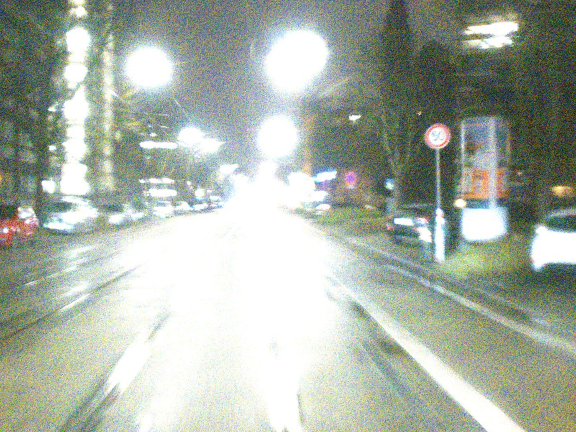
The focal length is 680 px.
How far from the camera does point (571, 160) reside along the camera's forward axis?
2512cm

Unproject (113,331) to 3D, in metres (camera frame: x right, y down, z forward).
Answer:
(-2.00, 1.25, 7.69)

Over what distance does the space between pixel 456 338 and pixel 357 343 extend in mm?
1266

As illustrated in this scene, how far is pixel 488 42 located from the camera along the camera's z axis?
1887 cm

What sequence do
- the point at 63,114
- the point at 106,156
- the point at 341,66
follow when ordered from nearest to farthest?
the point at 63,114, the point at 341,66, the point at 106,156

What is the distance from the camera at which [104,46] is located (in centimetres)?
2694

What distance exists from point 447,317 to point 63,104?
22.4 metres

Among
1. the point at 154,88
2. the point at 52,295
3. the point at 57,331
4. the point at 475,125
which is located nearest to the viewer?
the point at 57,331

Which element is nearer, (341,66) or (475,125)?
(475,125)

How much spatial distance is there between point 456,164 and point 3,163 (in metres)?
45.6

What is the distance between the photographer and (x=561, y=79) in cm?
1721

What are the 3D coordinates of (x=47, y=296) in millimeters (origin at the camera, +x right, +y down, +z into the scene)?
(-3818, 1209, 10628)

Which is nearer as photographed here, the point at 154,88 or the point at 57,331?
the point at 57,331

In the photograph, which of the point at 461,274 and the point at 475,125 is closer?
the point at 461,274

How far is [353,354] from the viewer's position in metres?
6.87

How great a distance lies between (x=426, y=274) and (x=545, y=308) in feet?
16.1

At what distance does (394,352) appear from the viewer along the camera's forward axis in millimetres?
7052

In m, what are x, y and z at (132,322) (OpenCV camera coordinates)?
(-1.90, 1.24, 8.26)

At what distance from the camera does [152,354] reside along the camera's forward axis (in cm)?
685

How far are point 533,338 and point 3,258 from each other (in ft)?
48.0

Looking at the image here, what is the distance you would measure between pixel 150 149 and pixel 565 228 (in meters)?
46.1

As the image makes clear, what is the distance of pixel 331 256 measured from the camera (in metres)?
18.4

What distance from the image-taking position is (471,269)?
14.2 m
